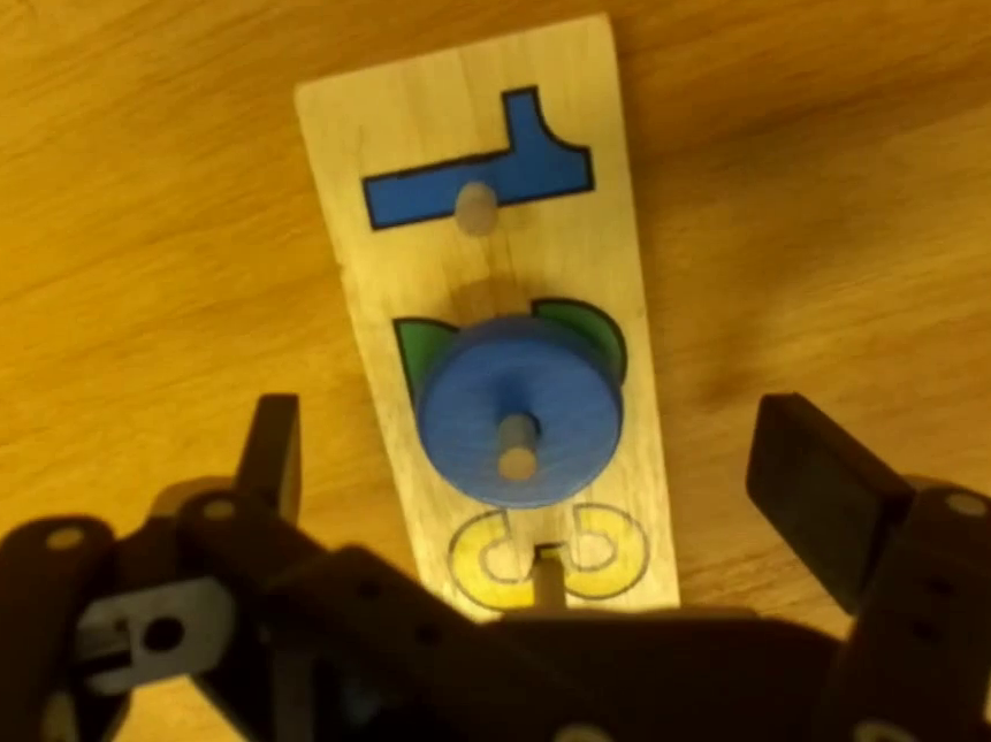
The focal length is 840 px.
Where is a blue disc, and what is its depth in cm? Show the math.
Position in the image: (519, 366)
Edges: (460, 490), (582, 336)
Size in pixels = sqrt((582 - 460)**2 + (490 - 336)**2) = 196 px
Physical size ~ 3.9 cm
Depth = focal length * physical size / size in pixels = 840 * 3.9 / 196 = 16.7 cm
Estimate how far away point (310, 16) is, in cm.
15.1
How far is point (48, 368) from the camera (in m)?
0.189
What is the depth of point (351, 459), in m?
0.189
